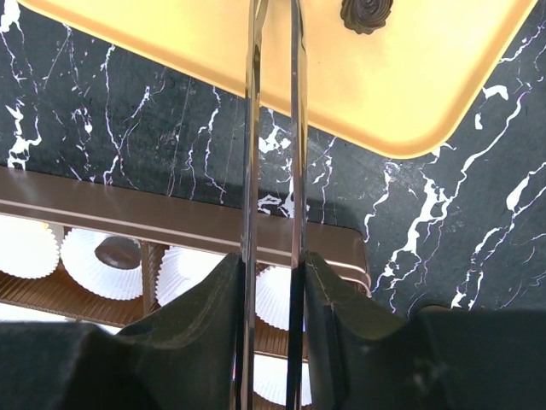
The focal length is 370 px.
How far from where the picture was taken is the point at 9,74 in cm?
26.7

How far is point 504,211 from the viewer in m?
0.269

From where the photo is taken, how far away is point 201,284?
0.345 feet

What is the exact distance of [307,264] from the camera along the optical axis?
0.126 m

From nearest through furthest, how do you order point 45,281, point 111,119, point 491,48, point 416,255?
point 491,48, point 111,119, point 416,255, point 45,281

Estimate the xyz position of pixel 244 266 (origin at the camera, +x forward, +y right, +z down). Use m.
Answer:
(0.136, -0.010, 0.022)

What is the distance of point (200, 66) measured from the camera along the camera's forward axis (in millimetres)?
242

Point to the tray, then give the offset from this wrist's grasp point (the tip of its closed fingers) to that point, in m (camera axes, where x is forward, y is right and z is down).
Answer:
[393,76], offset (0.084, 0.077, -0.102)

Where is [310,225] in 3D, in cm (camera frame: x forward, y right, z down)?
(28.8, 3.0, 1.6)

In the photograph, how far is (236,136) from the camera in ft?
0.877

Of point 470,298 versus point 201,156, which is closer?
point 201,156

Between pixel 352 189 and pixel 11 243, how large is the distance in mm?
274

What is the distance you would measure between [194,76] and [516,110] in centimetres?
20.9

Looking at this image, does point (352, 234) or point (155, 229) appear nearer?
point (155, 229)

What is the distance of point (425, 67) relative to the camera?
22.9 cm

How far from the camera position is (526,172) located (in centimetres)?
25.4

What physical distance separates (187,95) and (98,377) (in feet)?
0.795

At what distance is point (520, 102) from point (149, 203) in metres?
0.265
